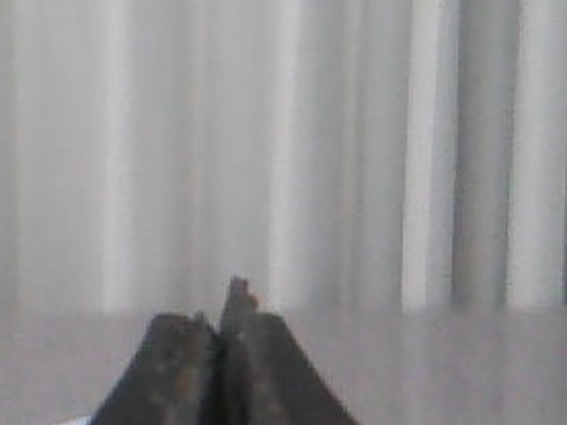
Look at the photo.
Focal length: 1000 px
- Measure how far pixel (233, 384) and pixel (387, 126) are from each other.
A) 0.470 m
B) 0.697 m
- B)
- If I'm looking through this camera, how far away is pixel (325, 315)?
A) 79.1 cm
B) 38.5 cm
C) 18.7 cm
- A)
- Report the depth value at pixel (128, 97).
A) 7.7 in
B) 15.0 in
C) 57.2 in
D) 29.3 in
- D)
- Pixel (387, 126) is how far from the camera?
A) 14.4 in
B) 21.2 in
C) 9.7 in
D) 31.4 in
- D)
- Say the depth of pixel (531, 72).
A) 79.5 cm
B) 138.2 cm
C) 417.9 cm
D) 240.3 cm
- A)
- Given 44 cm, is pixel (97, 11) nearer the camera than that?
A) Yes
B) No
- B)
